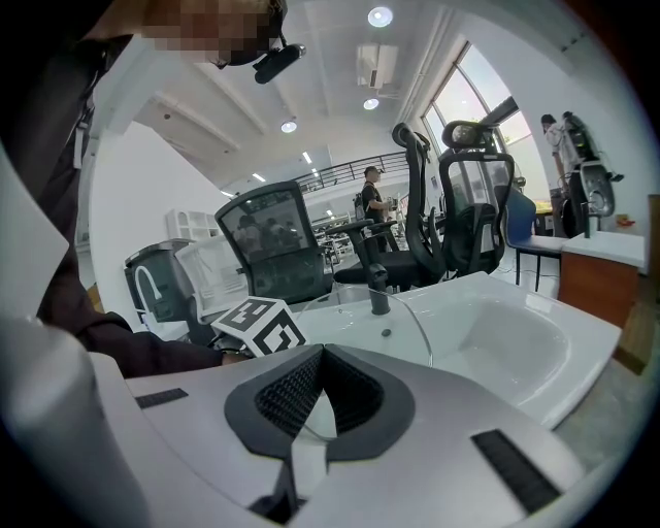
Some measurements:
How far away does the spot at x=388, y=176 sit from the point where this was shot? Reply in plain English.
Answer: The spot at x=388, y=176 appears at a camera distance of 517.2 centimetres.
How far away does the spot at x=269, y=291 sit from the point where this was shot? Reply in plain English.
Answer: The spot at x=269, y=291 appears at a camera distance of 82.1 centimetres.
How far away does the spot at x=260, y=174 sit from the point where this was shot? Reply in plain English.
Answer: The spot at x=260, y=174 appears at a camera distance of 498.7 centimetres.
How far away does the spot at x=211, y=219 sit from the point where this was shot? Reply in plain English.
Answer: The spot at x=211, y=219 appears at a camera distance of 263.7 centimetres.
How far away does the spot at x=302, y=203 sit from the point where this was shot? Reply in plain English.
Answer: The spot at x=302, y=203 appears at a camera distance of 66.3 centimetres.
